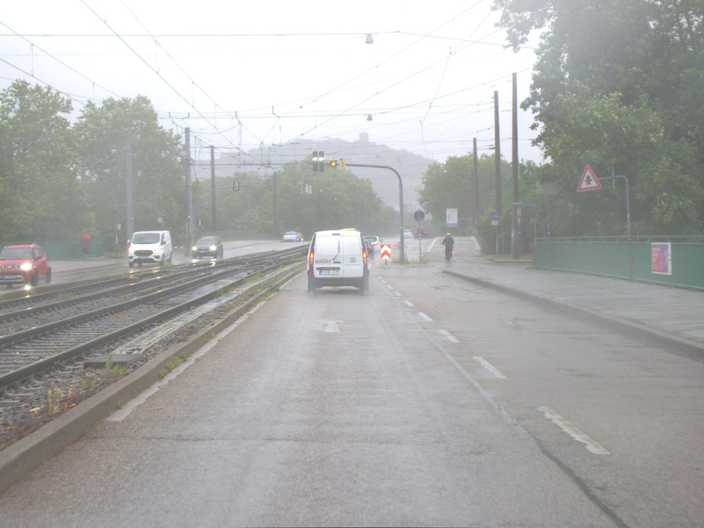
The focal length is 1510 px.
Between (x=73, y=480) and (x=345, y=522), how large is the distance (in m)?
2.21

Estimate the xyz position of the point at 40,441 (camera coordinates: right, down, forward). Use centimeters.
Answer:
(-211, 120, 1020)

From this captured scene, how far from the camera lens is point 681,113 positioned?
194ft

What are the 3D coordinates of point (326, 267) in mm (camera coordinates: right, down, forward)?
(-719, 87, 41954)

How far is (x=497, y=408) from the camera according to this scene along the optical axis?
13665mm

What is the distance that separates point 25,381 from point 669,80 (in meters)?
49.6

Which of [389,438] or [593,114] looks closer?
[389,438]

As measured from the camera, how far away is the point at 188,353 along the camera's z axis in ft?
61.8

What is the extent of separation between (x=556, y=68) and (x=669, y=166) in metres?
20.9

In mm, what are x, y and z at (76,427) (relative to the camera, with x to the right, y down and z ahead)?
(-2028, 1196, 11108)

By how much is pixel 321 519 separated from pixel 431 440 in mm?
3328

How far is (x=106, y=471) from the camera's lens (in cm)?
975

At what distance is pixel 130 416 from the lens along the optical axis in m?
12.9

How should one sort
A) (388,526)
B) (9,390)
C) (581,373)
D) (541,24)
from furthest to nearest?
(541,24) > (581,373) > (9,390) > (388,526)

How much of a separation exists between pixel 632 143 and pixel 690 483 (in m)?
47.1

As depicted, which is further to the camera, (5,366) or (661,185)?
(661,185)

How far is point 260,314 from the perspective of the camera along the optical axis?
2978cm

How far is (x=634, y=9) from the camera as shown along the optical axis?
6430 centimetres

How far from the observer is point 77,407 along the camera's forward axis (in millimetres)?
12782

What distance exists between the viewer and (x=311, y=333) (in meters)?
24.2

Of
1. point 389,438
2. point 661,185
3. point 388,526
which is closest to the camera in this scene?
point 388,526

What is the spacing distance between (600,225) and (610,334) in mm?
32712

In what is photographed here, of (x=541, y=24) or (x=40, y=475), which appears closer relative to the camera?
(x=40, y=475)
